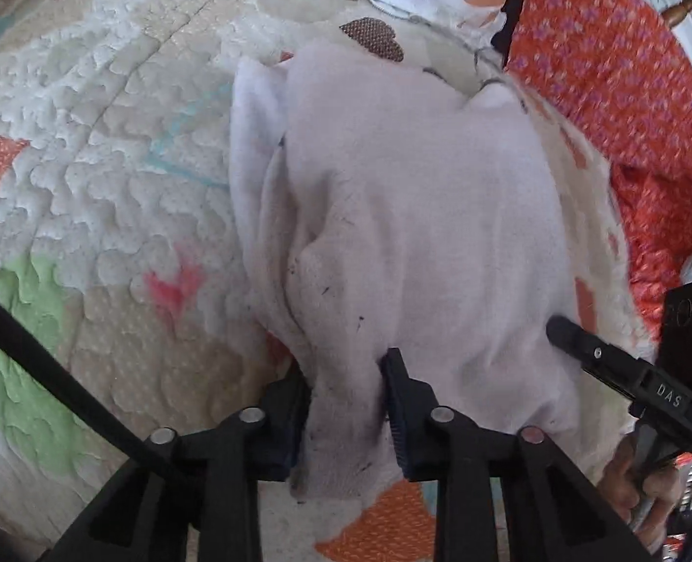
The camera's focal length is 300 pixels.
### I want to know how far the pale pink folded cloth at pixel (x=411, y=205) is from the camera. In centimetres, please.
The pale pink folded cloth at pixel (x=411, y=205) sits 13.1 centimeters from the camera.

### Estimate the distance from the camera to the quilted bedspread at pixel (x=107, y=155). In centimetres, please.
Along the camera's viewing axis, the quilted bedspread at pixel (x=107, y=155) is 11.5 centimeters out.

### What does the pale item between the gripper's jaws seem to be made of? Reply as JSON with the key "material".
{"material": "soft fabric"}

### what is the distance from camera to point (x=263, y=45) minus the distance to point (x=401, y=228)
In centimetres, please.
Relative to the camera, point (x=263, y=45) is deeper than point (x=401, y=228) by 5.1 centimeters.

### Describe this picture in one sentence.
A black gripper holds the edge of a folded pale pink cloth lying on a patterned quilted cover, with another black gripper and part of a hand at the right.

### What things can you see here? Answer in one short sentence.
I can see a pale pink cloth, a patterned quilt, a red patterned cloth, black grippers and part of a hand.

